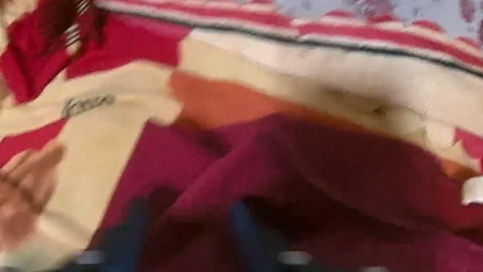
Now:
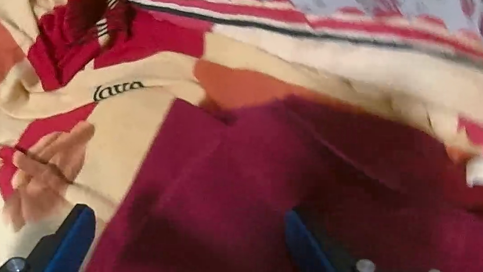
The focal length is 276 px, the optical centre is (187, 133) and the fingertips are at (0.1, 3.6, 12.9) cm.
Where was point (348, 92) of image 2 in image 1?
[336, 105]
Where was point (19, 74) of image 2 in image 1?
out of view
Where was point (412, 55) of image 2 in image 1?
[405, 62]
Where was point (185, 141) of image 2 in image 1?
[160, 164]
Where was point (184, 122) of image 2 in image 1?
[158, 142]
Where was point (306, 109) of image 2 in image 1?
[290, 126]
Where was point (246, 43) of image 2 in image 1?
[226, 51]
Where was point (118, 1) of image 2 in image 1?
[89, 6]
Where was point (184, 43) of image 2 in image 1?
[159, 51]
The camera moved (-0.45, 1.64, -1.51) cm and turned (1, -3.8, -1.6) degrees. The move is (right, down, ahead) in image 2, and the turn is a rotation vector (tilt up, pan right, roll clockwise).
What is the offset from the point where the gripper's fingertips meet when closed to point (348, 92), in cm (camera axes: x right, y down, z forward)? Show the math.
Match in image 1: (336, 105)
Lens distortion: too large to triangulate
Depth by eye ≈ 18.0 cm
Right of the camera ≈ 12.1 cm
Down from the camera ≈ -3.1 cm
Offset = (right, down, depth) - fingertips = (12.1, -3.1, 18.0) - (0.1, 3.6, 12.9) = (12.0, -6.7, 5.1) cm
Would closing now pinch that exact spot? no
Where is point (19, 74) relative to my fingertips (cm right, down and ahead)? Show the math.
Match in image 1: out of view, so can't triangulate
Depth by eye ≈ 27.3 cm
Right of the camera ≈ -19.5 cm
Down from the camera ≈ -6.9 cm
Offset = (right, down, depth) - fingertips = (-19.5, -6.9, 27.3) - (0.1, 3.6, 12.9) = (-19.6, -10.5, 14.4) cm
Would closing now pinch that exact spot? no
